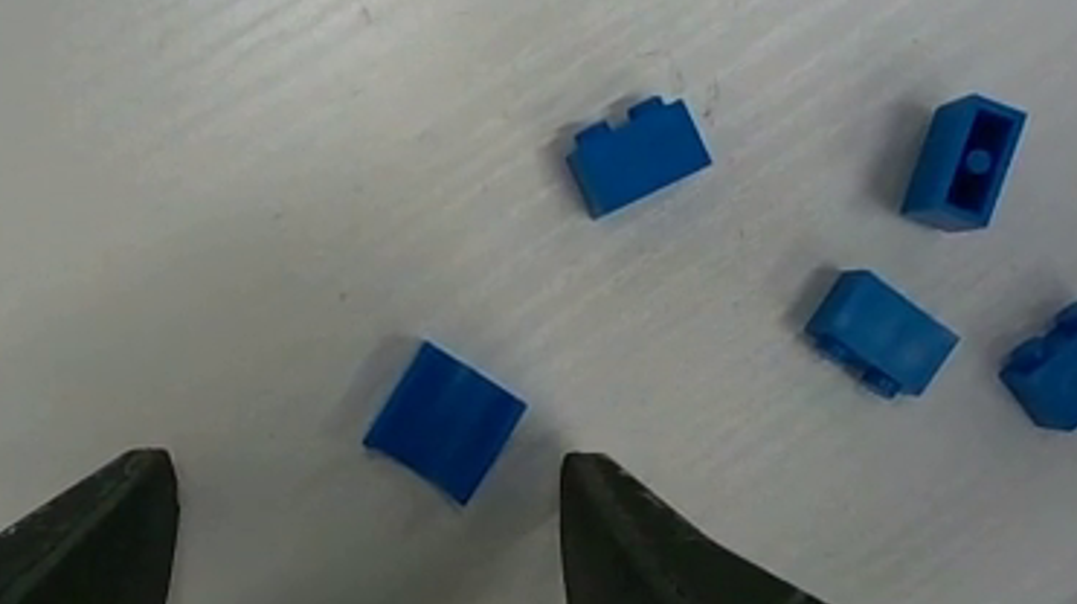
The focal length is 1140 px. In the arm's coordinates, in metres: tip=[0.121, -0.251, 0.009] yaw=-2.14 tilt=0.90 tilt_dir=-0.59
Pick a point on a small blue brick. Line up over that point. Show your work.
Small blue brick: pixel (442, 425)
Where the gripper would land: (384, 473)
Error right in the picture: about 0.007 m
Error up in the picture: about 0.007 m
Picture right, in the arm's axes = (cos(yaw), sin(yaw)) = (cos(-2.14), sin(-2.14)) = (-0.539, -0.842)
Picture up, in the arm's axes = (-sin(yaw), cos(yaw)) = (0.842, -0.539)
Move = error right * picture right + error up * picture up = 0.007 * (-0.539, -0.842) + 0.007 * (0.842, -0.539) = (0.002, -0.010) m
Target = tip + move = (0.121, -0.251) + (0.002, -0.010) = (0.123, -0.261) m
Length of the move = sqrt(0.002^2 + (-0.010)^2) = 0.010 m
Lined up before moving (within 0.02 m)? 0.010 < 0.02, so yes
